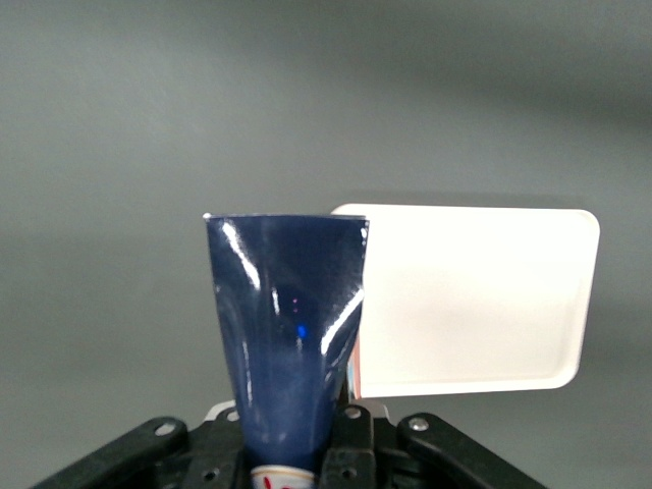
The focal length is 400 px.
Prompt: To pick up the glossy blue box, how wide is it across in centimetres? Leave out the unit.
Response: 3.3

Prompt: How much does the glossy blue box measure along its longest side in centimetres? Leave out the unit.
Response: 6.1

Prompt: Please compare the tray and the glossy blue box and say which is nearer to the camera.
Response: glossy blue box

